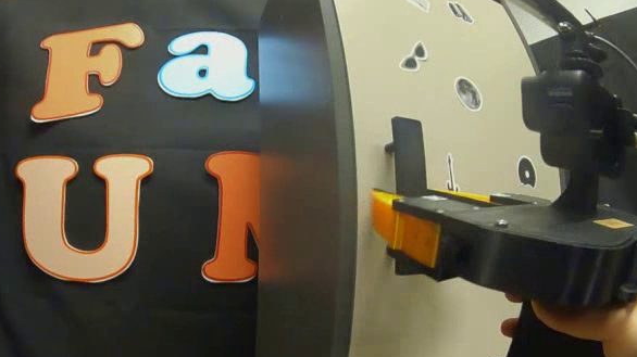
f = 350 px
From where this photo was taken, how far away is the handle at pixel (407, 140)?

Roughly 293 millimeters.

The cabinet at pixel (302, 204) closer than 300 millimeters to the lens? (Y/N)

N.

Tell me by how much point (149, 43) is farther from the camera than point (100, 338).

Roughly 169 millimeters.

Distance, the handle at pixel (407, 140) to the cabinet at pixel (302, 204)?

Roughly 149 millimeters.

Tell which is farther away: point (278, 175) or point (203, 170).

Point (203, 170).

